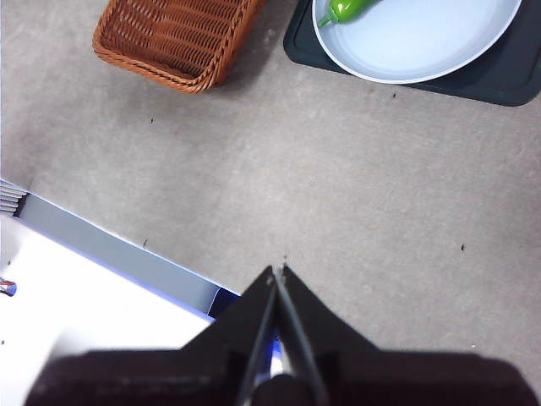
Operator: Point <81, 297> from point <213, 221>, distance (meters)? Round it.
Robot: Around 0.23 metres
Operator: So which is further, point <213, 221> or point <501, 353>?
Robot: Point <213, 221>
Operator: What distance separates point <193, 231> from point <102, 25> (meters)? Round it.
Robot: Around 0.28 metres
